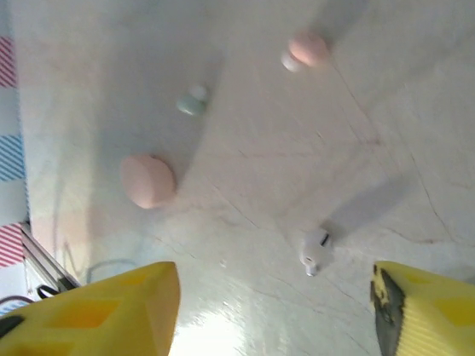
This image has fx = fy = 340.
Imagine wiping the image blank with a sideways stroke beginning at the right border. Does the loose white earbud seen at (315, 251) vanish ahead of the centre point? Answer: yes
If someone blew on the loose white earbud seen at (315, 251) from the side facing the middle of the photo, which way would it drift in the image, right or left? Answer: right
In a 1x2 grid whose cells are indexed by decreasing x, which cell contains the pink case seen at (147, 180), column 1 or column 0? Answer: column 1
